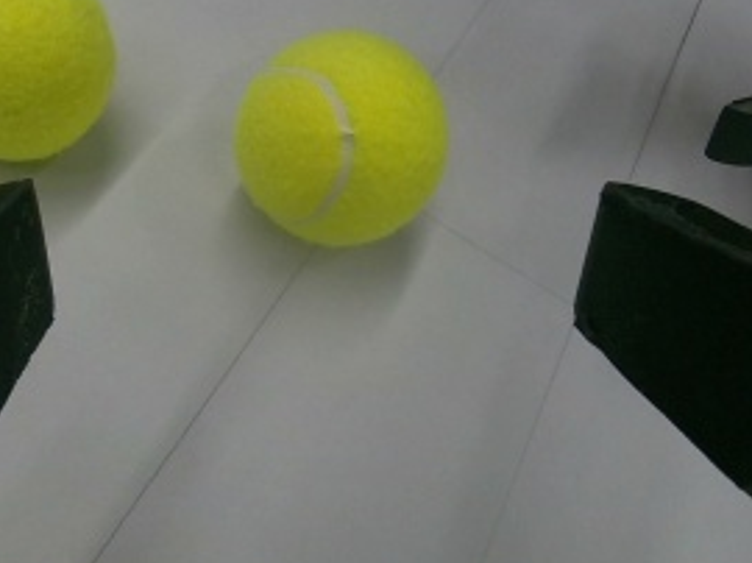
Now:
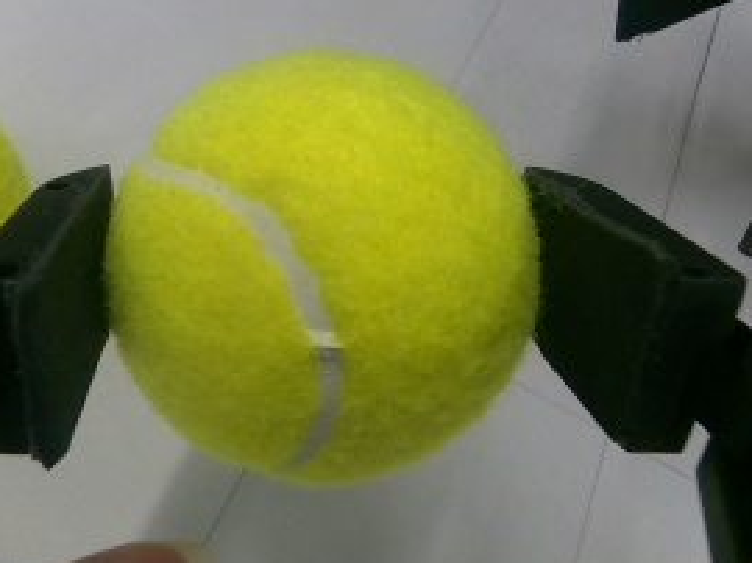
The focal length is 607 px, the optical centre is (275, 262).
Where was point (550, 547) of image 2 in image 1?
[524, 388]
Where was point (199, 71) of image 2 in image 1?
out of view
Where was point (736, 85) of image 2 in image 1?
[712, 56]
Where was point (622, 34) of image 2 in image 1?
out of view
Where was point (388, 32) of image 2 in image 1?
out of view
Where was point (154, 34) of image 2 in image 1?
out of view
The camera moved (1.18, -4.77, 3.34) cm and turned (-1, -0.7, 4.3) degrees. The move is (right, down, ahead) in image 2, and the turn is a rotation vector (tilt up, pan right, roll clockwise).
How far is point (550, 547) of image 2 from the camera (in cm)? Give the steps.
Match in image 1: (524, 388)
Lens distortion: small
Corrected for the turn = (524, 388) rotated by (1, 0.7, -4.3) degrees = (540, 358)
Shift in y = 358 - 547 = -189 px
Pixels from centre = 358 - 262 = 96 px
Depth = (focal length × move down - pixels from centre × move ahead) / shift = (607 × (-4.77) - 96 × 3.34) / (-189) = (-2895.39 - 320.64) / (-189) = -3216.03 / (-189) = 17.0 cm
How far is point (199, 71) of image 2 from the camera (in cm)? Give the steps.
Match in image 1: out of view, so can't triangulate
Depth by eye ≈ 23.3 cm
